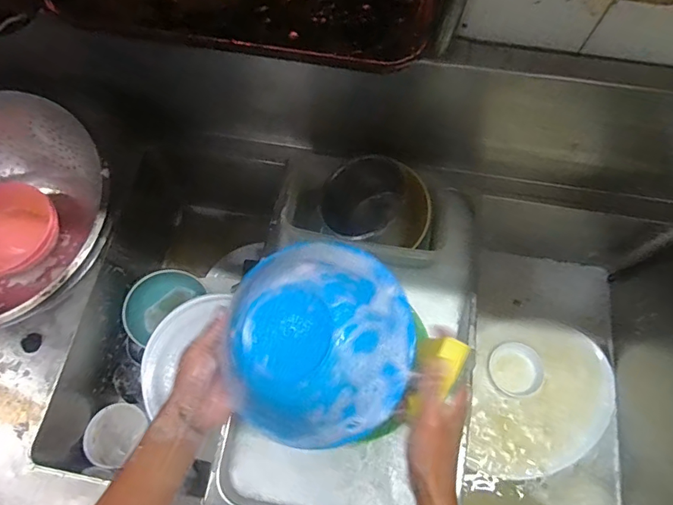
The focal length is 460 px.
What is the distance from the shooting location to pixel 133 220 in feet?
2.688

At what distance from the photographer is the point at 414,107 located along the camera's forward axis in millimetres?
784

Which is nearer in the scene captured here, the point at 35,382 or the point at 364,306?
the point at 364,306

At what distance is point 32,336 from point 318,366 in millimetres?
484

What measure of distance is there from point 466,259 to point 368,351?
341 mm

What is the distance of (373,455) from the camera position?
62.3 centimetres

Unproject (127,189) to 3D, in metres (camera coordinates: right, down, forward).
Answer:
(-0.369, -0.111, 0.800)

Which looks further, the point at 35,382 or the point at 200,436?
the point at 35,382

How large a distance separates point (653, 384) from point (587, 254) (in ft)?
0.814

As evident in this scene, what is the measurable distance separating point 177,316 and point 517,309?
0.644m

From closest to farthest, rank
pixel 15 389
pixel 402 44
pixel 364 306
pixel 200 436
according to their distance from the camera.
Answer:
pixel 364 306 < pixel 200 436 < pixel 402 44 < pixel 15 389

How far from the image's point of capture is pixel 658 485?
704 millimetres

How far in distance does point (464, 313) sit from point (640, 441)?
392 mm

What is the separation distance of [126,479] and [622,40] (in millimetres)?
734

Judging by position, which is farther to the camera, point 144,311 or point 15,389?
point 144,311

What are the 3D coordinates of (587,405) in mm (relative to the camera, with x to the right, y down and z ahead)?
(448, 274, 817)

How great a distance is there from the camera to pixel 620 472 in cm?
78.2

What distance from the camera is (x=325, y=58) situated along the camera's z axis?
1.718ft

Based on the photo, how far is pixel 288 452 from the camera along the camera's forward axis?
2.038ft

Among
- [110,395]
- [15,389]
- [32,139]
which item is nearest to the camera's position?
[15,389]

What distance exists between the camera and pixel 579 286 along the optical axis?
2.947 ft

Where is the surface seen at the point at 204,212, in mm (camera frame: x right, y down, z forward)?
(-268, -80, 924)

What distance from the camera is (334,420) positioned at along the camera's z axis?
43.4 centimetres
